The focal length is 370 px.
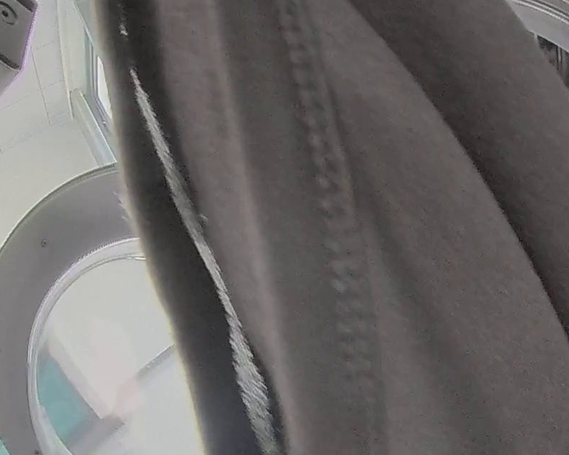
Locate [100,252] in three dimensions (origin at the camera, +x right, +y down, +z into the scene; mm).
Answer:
(-190, 19, 385)

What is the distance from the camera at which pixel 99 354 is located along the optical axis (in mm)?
373

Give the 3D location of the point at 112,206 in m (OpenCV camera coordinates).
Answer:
(-0.179, -0.027, 0.393)

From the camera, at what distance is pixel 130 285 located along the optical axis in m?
0.380

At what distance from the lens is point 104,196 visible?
39.2 cm

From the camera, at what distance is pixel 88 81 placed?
139.04 inches

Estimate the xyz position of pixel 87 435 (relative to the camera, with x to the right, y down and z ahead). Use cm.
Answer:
(-22.9, 20.8, 35.7)

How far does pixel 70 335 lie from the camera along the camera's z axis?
368mm

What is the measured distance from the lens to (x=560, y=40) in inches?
5.83

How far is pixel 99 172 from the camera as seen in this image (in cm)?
39.9

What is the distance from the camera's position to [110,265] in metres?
0.381

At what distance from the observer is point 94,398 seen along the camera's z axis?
36.8 cm
